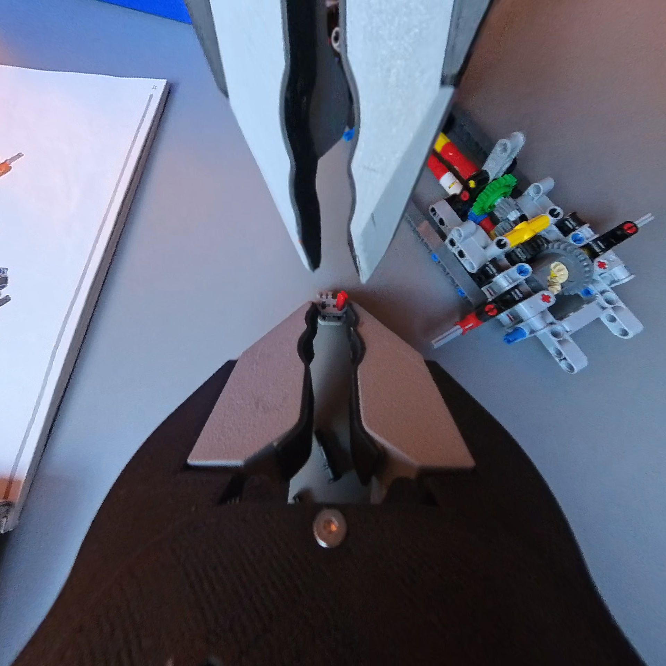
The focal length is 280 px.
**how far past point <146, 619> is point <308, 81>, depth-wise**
0.050 m

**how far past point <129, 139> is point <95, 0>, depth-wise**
0.036 m

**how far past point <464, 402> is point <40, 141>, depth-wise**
0.100 m

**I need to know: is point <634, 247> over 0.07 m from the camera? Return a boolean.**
true

